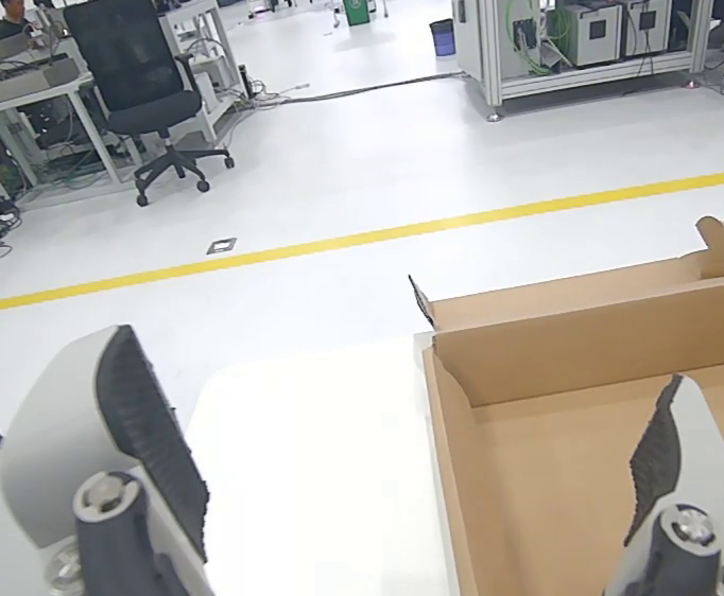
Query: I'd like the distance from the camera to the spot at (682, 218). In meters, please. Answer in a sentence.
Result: I'd estimate 1.79 m.
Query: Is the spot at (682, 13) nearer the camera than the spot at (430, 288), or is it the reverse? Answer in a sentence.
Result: I'd say the spot at (430, 288).
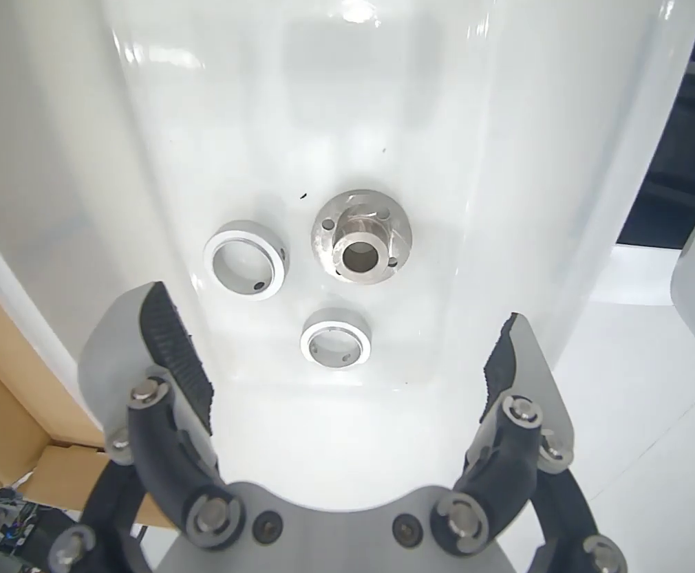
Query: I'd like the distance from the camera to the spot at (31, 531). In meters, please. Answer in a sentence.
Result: I'd estimate 2.29 m.
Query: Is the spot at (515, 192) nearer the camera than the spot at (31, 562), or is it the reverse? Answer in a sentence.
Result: I'd say the spot at (515, 192).
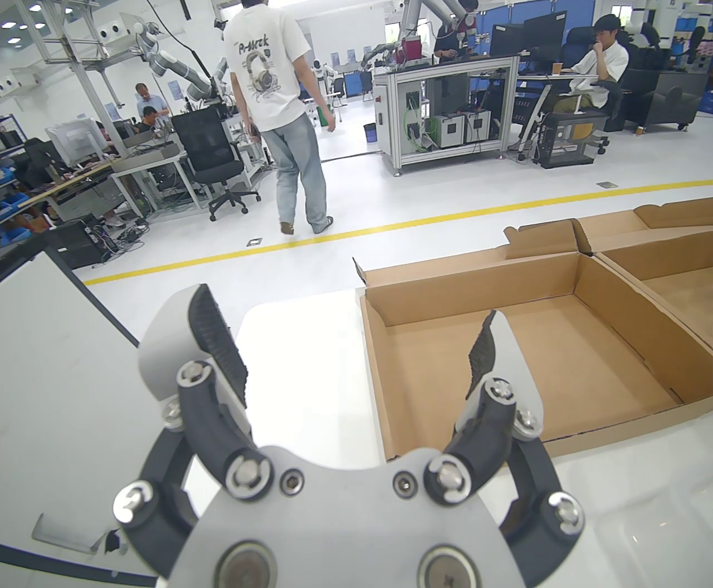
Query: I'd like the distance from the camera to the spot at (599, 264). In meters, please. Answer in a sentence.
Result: I'd estimate 0.33 m.
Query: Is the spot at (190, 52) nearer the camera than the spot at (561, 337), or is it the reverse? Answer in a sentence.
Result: I'd say the spot at (561, 337).
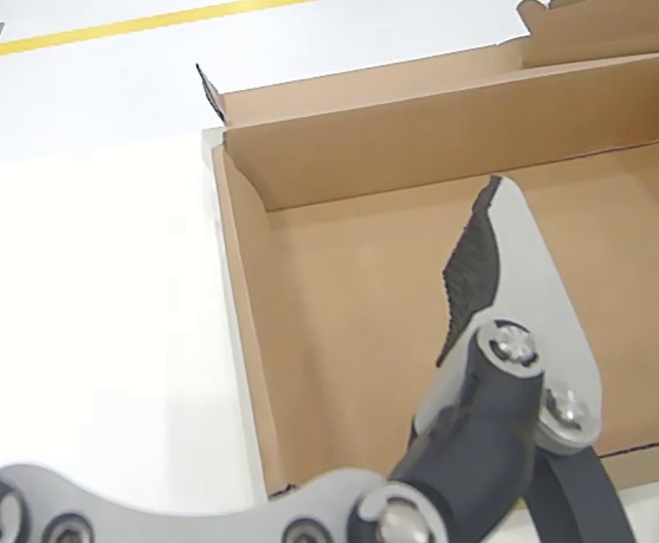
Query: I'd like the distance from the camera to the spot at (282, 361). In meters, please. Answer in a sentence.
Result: I'd estimate 0.29 m.
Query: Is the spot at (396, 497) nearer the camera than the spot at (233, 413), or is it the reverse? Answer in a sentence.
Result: I'd say the spot at (396, 497).
